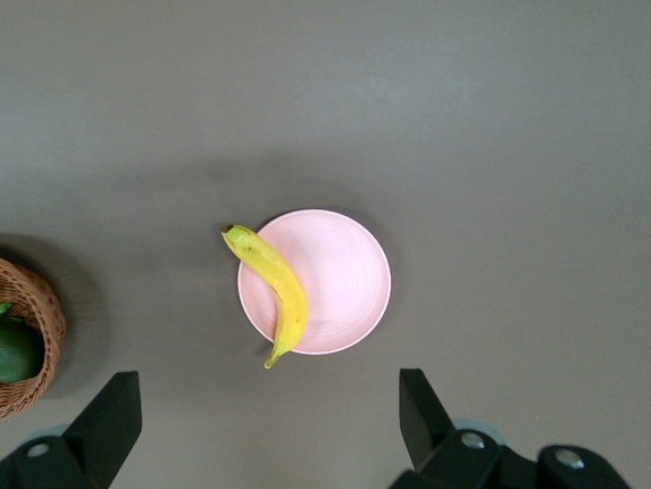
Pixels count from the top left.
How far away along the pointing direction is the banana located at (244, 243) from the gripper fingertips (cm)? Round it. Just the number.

36

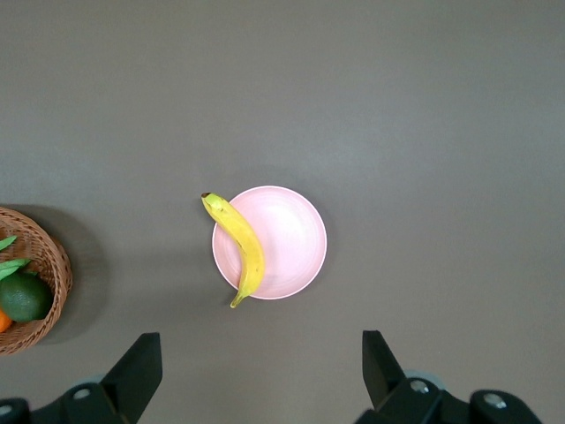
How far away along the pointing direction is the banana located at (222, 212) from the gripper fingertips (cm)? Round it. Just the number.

39

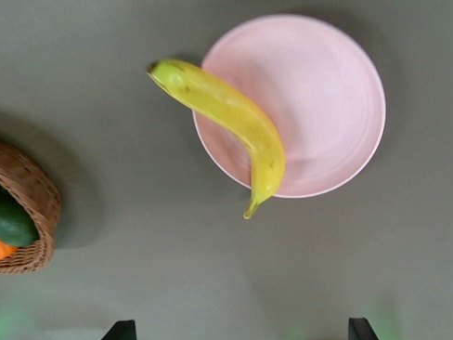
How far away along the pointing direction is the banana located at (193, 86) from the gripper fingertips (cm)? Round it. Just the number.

18

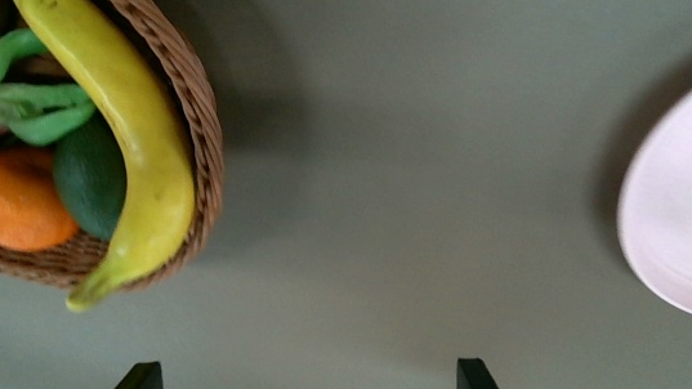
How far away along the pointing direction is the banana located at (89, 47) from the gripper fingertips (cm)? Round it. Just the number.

12

